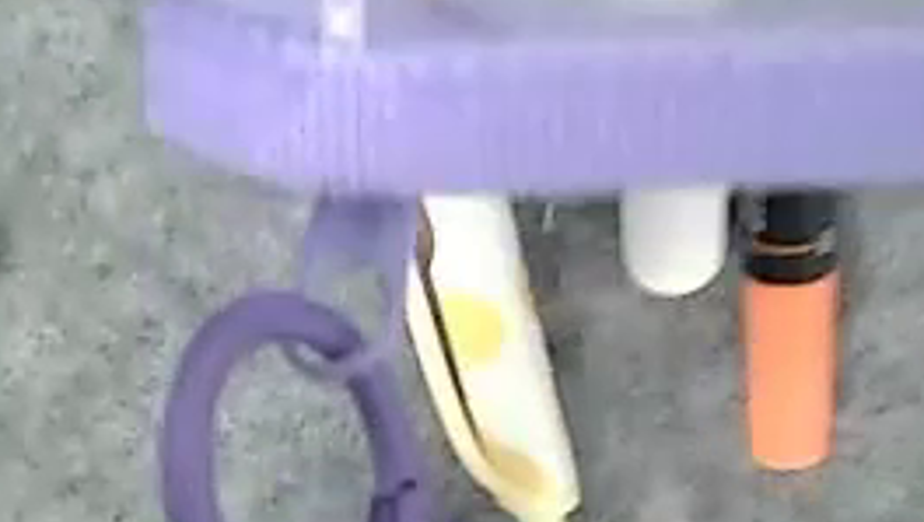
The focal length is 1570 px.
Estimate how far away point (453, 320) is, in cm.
18.6
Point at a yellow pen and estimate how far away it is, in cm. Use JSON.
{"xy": [484, 366], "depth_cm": 18.9}
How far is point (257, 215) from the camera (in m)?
0.190
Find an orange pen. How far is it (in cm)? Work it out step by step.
Pixel: (792, 334)
Edge pixels: (740, 331), (838, 331)
Size in pixels = 838 - 740 = 98 px
Real size: about 1.1 cm
Distance = focal length * real size / size in pixels = 1570 * 1.1 / 98 = 17.6 cm
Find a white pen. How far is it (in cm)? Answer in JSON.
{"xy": [670, 246], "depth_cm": 18.3}
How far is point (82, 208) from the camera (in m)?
0.189
